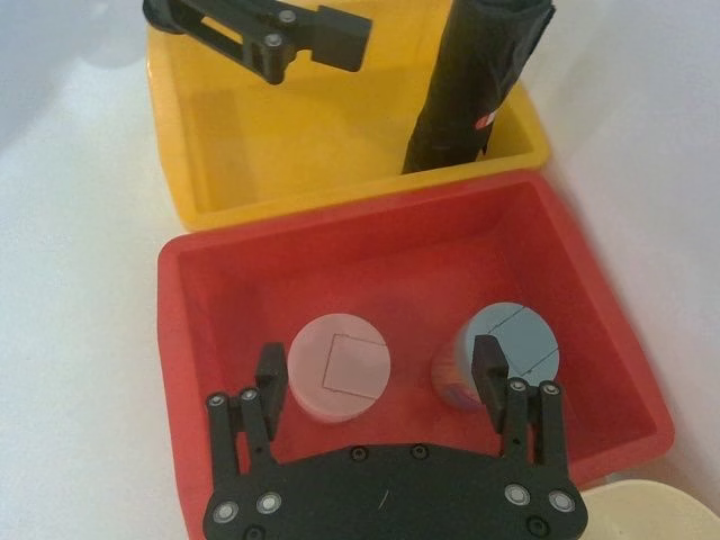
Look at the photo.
Out of pixel 442,192 and pixel 683,116, the one further from the camera is pixel 442,192.
Pixel 89,210 is at a depth of 32 centimetres.
By my estimate, pixel 495,227 is 32 centimetres from the camera.
In this image, the depth of pixel 398,35 is roughly 36 centimetres.
Along the camera's viewing axis, pixel 432,465 is 11 centimetres out.
The distance from the camera to pixel 280,115 is 36 centimetres.
From pixel 280,115 to pixel 432,465 it is 32 centimetres.
